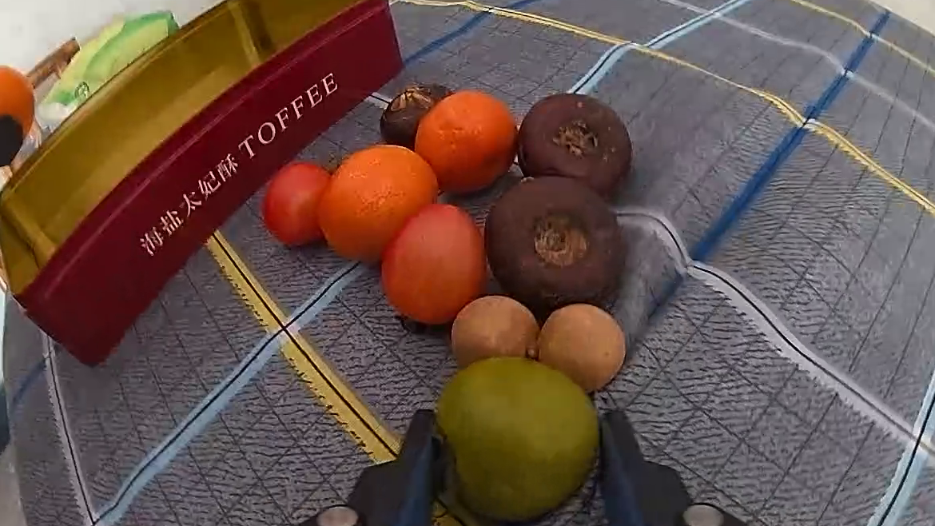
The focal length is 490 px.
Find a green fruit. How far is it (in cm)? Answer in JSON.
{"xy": [519, 425], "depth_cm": 9.9}
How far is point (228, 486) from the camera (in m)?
0.125
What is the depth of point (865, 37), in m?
0.272
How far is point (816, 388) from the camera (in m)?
0.128
